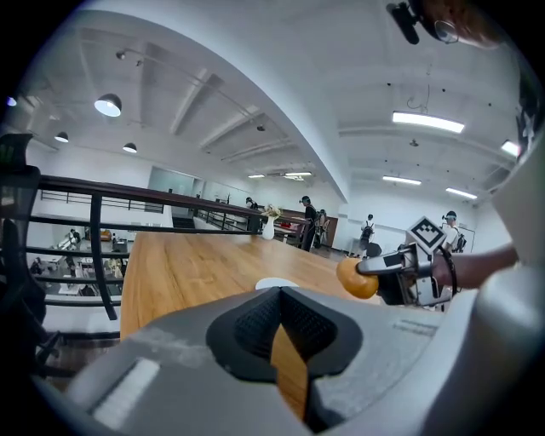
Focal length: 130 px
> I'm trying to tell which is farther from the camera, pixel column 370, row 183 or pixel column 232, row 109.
pixel column 370, row 183
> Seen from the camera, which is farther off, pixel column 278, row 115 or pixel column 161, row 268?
pixel column 278, row 115
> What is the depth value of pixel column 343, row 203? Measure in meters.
4.96 m
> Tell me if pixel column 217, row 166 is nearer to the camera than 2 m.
no
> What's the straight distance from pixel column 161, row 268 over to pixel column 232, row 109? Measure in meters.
4.24 m
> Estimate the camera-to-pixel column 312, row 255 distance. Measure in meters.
0.92 m
